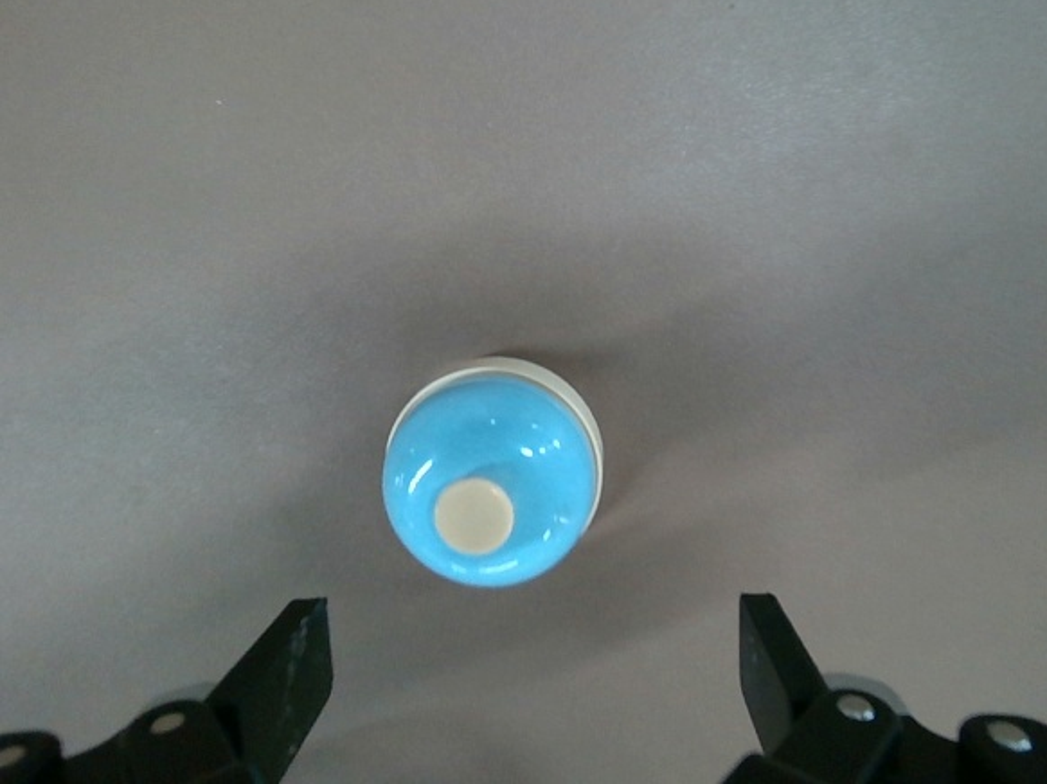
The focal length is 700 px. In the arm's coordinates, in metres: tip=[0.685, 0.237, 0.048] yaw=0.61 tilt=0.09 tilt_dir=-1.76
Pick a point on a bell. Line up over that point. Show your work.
Bell: pixel (490, 479)
Where the gripper would land: (542, 571)
Error right in the image ≈ -0.011 m
Error up in the image ≈ 0.027 m
Image right, in the arm's axes = (cos(yaw), sin(yaw)) = (cos(0.61), sin(0.61)) = (0.820, 0.573)
Image up, in the arm's axes = (-sin(yaw), cos(yaw)) = (-0.573, 0.820)
Move = error right × image right + error up × image up = -0.011 × (0.820, 0.573) + 0.027 × (-0.573, 0.820) = (-0.024, 0.016) m
Goal = tip + move = (0.685, 0.237) + (-0.024, 0.016) = (0.661, 0.253) m
Distance to move = √((-0.024)² + 0.016²) = 0.029 m
Already lined up (within 0.02 m)? 0.029 ≥ 0.02, so no
